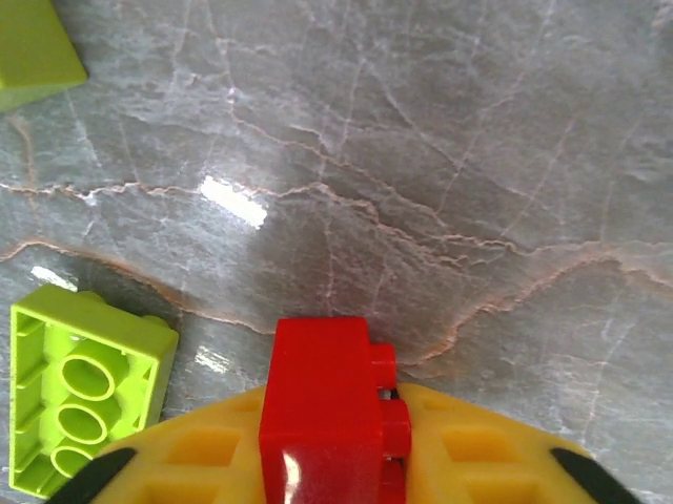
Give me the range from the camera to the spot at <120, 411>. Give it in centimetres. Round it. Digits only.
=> 10
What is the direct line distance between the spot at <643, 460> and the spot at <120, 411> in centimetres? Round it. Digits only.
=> 13
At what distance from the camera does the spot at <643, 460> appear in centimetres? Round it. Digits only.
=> 10
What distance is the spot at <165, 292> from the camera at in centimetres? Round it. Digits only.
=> 9
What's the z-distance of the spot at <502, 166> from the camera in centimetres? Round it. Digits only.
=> 7
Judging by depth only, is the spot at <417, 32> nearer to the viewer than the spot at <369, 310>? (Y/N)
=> Y.
